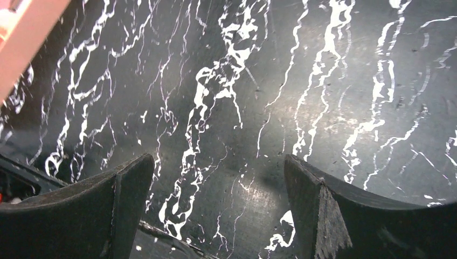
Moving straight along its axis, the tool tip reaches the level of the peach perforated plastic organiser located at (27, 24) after 260 mm.
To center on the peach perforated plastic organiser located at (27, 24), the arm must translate left.
